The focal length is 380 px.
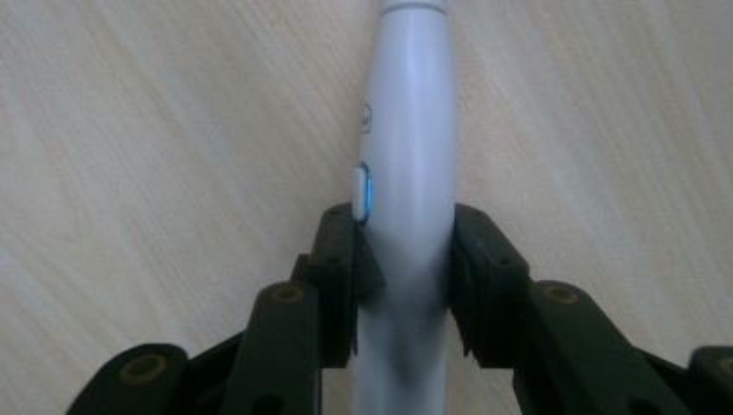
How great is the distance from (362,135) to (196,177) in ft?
0.178

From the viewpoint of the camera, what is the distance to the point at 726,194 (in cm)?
11.4

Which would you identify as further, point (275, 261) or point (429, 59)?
point (275, 261)

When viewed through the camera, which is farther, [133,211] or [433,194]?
[133,211]

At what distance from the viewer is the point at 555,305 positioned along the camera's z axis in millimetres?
65

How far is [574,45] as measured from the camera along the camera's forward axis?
10.8cm

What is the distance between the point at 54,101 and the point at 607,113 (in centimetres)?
16.5

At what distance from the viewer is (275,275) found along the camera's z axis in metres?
0.120

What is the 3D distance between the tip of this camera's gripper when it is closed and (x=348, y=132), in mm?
32

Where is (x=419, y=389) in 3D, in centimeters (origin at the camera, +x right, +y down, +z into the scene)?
(1.2, 4.2, 8.7)

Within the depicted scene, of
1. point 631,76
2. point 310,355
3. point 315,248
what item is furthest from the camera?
point 631,76

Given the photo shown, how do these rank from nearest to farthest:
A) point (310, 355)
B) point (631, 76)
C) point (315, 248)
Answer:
point (310, 355) < point (315, 248) < point (631, 76)

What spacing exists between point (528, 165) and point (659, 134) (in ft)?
0.131

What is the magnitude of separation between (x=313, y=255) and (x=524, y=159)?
0.242 feet

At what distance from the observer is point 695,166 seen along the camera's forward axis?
113 millimetres

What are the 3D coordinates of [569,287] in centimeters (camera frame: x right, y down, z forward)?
(3.8, 1.5, 7.0)

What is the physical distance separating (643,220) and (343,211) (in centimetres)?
9.3

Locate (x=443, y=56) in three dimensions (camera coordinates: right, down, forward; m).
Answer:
(0.017, -0.034, 0.084)

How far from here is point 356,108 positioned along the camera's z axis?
11.2 cm

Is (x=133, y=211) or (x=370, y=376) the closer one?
(x=370, y=376)

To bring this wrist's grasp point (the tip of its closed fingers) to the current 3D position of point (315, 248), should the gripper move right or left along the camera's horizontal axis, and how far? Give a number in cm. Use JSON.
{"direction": "left", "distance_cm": 1.9}

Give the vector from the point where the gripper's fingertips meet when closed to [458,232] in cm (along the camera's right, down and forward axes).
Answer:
(1.3, -0.1, -2.5)

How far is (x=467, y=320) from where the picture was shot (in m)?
0.079

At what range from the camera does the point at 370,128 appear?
0.087m

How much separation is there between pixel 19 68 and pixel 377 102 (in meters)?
0.110

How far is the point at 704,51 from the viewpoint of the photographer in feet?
0.354

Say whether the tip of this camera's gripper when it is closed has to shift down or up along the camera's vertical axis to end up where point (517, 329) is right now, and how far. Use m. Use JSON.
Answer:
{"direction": "down", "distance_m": 0.017}
